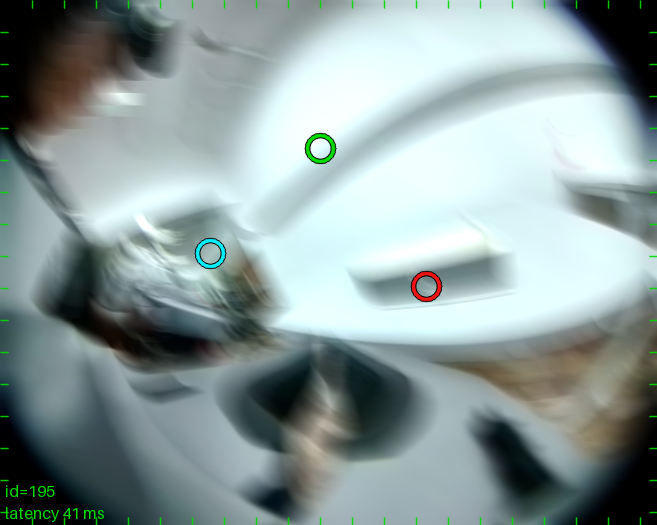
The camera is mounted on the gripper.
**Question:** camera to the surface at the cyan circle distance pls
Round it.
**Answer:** 453cm

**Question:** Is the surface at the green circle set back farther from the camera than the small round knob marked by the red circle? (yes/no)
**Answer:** Yes

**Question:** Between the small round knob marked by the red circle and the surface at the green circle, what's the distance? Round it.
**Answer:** 127cm

